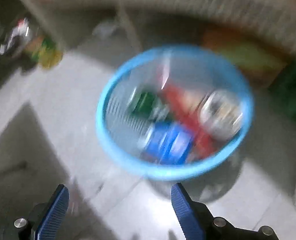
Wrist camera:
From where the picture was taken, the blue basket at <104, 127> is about 28.5 centimetres away.
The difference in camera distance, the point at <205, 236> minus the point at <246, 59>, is -31.1 centimetres.
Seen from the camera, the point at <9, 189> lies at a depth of 53.8 centimetres.
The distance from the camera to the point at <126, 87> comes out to 35.3 centimetres.
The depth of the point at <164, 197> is 40.6 centimetres.
